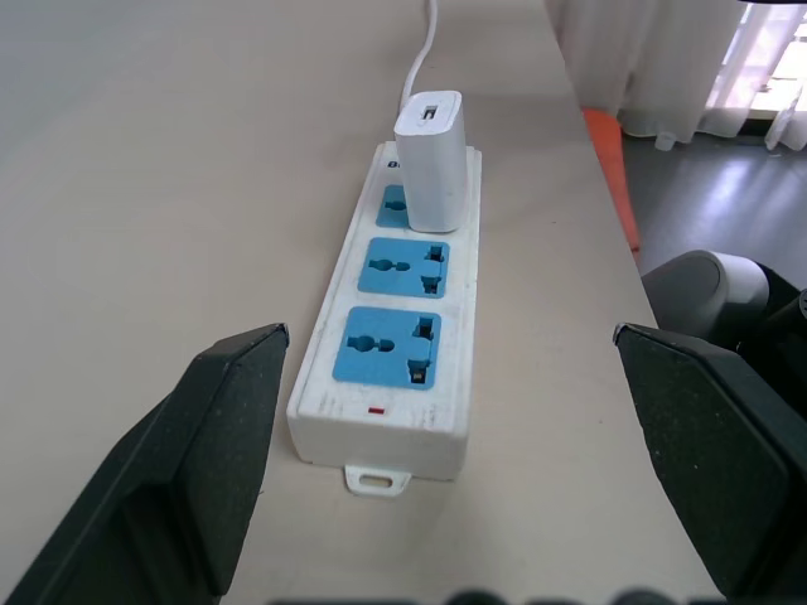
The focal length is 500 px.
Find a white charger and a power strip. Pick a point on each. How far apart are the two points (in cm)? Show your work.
White charger: pixel (430, 129), depth ≈ 17.2 cm
Power strip: pixel (380, 403), depth ≈ 15.2 cm
Difference across the image ≈ 9.3 cm
Depth difference = 17.2 - 15.2 = 2.0 cm
Straight-line distance = √(difference across the image² + depth difference²) = √(9.3² + 2.0²) = 9.5 cm
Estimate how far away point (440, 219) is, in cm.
19.7
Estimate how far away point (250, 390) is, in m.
0.081
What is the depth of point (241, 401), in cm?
7.7
